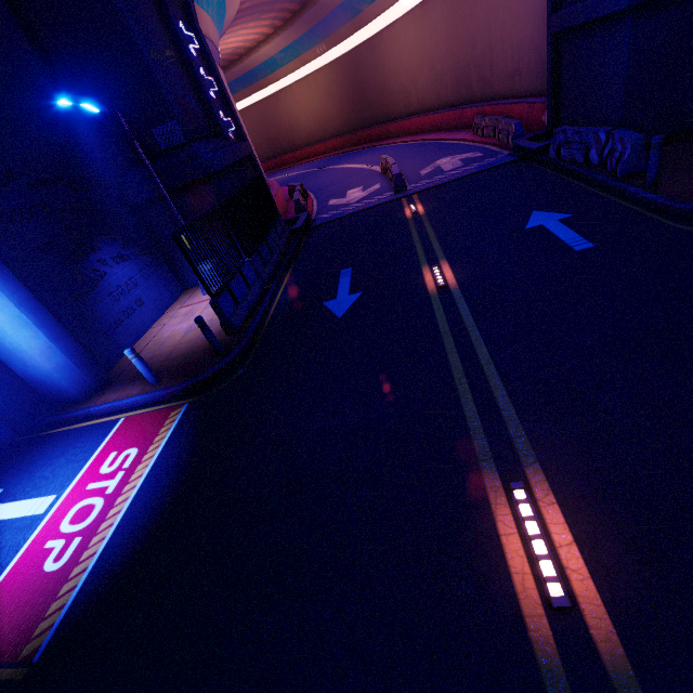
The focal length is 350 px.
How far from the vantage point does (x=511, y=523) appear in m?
3.71

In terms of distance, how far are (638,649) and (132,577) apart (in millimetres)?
5579

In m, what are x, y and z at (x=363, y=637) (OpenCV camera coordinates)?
(0.16, 2.81, 3.34)

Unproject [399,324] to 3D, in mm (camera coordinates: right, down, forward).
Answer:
(1130, -478, 7457)

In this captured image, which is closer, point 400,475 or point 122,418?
point 400,475

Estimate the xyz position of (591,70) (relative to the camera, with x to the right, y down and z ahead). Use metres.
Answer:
(7.69, -8.64, 10.86)

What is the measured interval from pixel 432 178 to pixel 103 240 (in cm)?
1378

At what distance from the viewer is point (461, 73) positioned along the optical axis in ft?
73.6

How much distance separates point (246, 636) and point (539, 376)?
4.95 meters

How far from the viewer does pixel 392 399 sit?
5.75m

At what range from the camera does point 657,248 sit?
261 inches

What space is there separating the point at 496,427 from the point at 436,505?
1.37 meters

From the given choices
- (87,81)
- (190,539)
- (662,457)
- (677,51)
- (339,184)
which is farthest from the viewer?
(339,184)

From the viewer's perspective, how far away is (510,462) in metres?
4.24

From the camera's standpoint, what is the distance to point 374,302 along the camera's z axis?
28.1ft

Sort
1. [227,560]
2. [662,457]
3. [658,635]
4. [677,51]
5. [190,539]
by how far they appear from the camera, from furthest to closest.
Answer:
[677,51]
[190,539]
[227,560]
[662,457]
[658,635]

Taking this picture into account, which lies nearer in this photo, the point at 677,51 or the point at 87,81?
the point at 677,51

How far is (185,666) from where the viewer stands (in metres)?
3.64

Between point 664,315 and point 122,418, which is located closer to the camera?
point 664,315

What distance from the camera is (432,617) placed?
3.29m

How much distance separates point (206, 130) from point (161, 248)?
4635 mm

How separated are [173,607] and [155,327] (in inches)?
377

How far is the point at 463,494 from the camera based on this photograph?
412 centimetres
